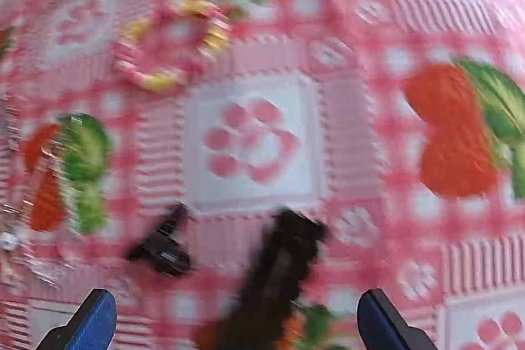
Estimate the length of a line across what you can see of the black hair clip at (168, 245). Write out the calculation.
Real span ≈ 2.7 cm
Endpoints: (153, 230), (191, 268)
Span in the image = √((191 - 153)² + (268 - 230)²) = 54 px
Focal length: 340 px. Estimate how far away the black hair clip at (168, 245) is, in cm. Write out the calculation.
Depth = focal length × real span / span in the image = 340 × 2.7 / 54 = 17.0 cm
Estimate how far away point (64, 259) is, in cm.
19.7
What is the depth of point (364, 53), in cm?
16.5
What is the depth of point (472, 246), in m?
0.140
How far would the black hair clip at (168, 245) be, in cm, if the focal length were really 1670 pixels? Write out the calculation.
Depth = focal length × real span / span in the image = 1670 × 2.7 / 54 = 83.5 cm
